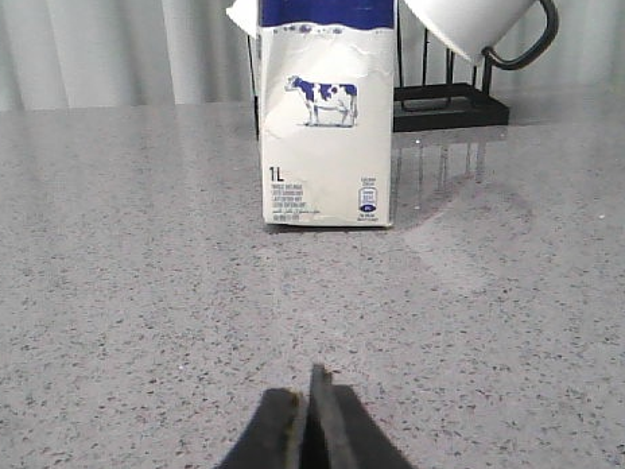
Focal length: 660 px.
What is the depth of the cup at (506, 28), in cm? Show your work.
Real span: about 10.2 cm
Opposite edges: (427, 28), (558, 28)
Span in pixels = 558 - 427 = 131 px
Distance from the camera = focal length * real span / span in pixels = 660 * 10.2 / 131 = 51.4 cm
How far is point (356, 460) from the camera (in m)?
0.09
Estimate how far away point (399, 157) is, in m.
0.52
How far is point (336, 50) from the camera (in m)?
0.34
